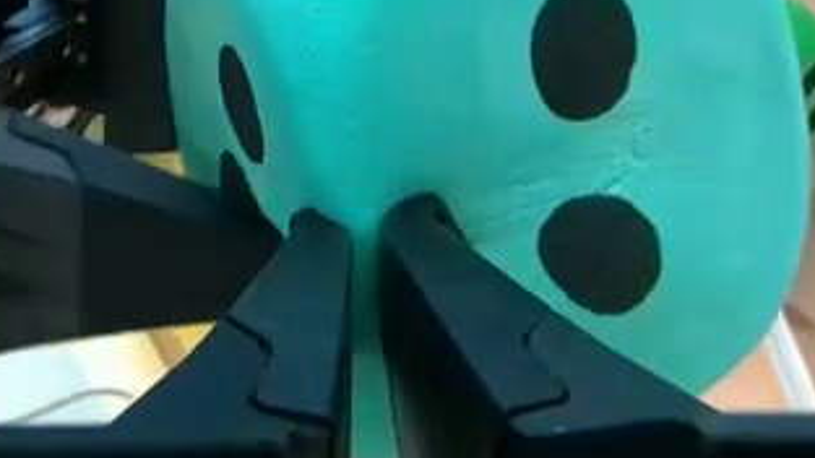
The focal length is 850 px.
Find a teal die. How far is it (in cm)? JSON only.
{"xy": [493, 37], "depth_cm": 10.8}
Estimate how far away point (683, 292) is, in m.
0.120
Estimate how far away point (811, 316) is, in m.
0.318
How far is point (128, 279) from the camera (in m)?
0.123
